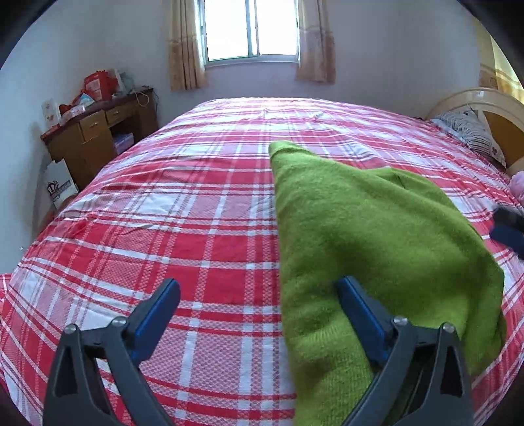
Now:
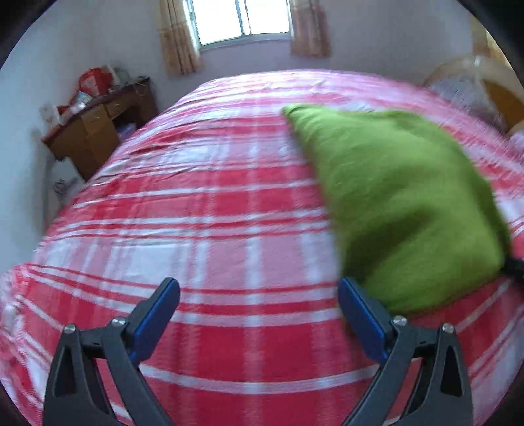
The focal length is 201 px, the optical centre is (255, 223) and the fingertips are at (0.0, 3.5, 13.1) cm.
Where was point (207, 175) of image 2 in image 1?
[164, 238]
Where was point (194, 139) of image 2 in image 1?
[164, 183]
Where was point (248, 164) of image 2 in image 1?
[211, 228]
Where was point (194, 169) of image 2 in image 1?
[154, 226]
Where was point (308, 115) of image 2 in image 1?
[292, 164]
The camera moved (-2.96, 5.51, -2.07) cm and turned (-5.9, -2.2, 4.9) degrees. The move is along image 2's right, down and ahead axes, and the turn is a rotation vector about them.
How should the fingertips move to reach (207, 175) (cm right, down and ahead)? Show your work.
In image 1: (164, 238)
Lens distortion: too large to triangulate
Depth ≈ 20.9 cm
Right of the camera ≈ -5.2 cm
Down from the camera ≈ -5.1 cm
Offset = (right, down, depth) − fingertips = (-5.2, -5.1, 20.9) − (0.0, 3.5, 13.1) = (-5.2, -8.6, 7.8) cm
Would the fingertips close on that exact spot? no
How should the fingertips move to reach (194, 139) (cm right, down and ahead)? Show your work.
In image 1: (164, 183)
Lens distortion: too large to triangulate
Depth ≈ 27.9 cm
Right of the camera ≈ -9.4 cm
Down from the camera ≈ -12.7 cm
Offset = (right, down, depth) − fingertips = (-9.4, -12.7, 27.9) − (0.0, 3.5, 13.1) = (-9.4, -16.2, 14.8) cm
Would the fingertips close on that exact spot? no
